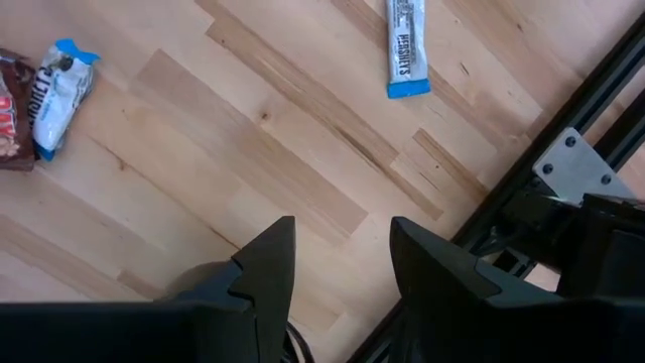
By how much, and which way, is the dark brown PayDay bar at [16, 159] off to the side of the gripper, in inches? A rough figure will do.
9 to the left
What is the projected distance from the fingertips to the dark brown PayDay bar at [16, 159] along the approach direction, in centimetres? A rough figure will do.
12
